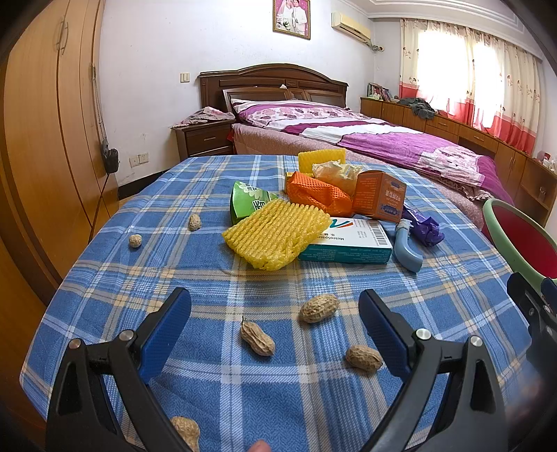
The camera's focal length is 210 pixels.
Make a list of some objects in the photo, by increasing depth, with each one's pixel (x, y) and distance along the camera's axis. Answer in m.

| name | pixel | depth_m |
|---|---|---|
| peanut | [364, 357] | 0.106 |
| peanut | [261, 343] | 0.119 |
| bed | [259, 354] | 0.120 |
| peanut | [319, 307] | 0.136 |
| blue plastic handle | [412, 261] | 0.170 |
| yellow foam net | [270, 239] | 0.179 |
| purple crumpled wrapper | [426, 230] | 0.199 |
| peanut | [135, 240] | 0.200 |
| orange cardboard box | [378, 195] | 0.202 |
| orange plastic wrapper | [302, 189] | 0.225 |
| peanut | [194, 221] | 0.233 |
| green snack wrapper | [245, 199] | 0.239 |
| yellow foam net | [306, 160] | 0.305 |
| wooden nightstand | [209, 138] | 1.544 |
| bed | [279, 82] | 1.923 |

